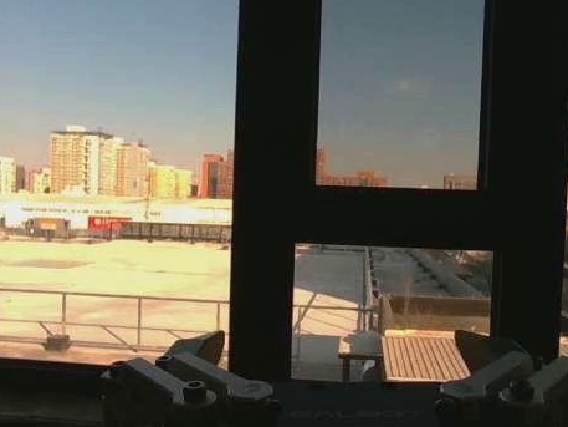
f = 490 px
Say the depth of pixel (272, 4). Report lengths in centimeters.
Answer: Its depth is about 97.5 centimeters.
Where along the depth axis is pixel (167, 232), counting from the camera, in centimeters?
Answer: Roughly 103.1 centimeters.
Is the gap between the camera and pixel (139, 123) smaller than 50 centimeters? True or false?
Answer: False.
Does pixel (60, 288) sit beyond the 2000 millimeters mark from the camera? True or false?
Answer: False.
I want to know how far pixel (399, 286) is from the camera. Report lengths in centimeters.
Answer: Roughly 97.5 centimeters from the viewpoint.
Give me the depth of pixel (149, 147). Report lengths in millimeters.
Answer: 1029 millimeters.
